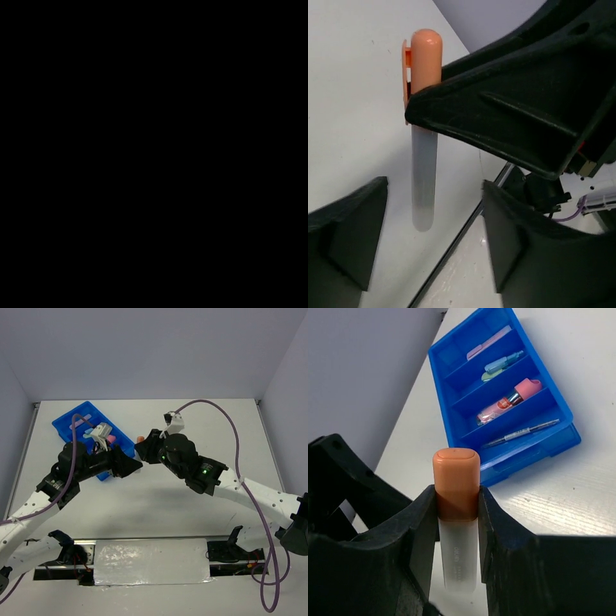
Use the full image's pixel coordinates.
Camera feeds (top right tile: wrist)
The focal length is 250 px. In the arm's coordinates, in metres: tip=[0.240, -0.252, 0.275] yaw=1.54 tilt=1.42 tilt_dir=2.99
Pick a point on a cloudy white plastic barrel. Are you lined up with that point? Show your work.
Cloudy white plastic barrel: at (424, 173)
Going straight down, the gripper lands at: (433, 184)
Offset right in the picture ≈ -0.011 m
Offset up in the picture ≈ 0.002 m
Picture right, in the arm's axes = (cos(yaw), sin(yaw)) = (cos(1.54), sin(1.54)) = (0.031, 1.000)
Picture up, in the arm's axes = (-sin(yaw), cos(yaw)) = (-1.000, 0.031)
Move = offset right * picture right + offset up * picture up = -0.011 * (0.031, 1.000) + 0.002 * (-1.000, 0.031) = (-0.002, -0.011) m
Target = tip + move = (0.240, -0.252) + (-0.002, -0.011) = (0.238, -0.263) m
Length of the move = sqrt((-0.002)^2 + (-0.011)^2) = 0.011 m
Lined up (within 0.02 m)? 0.011 < 0.02, so yes
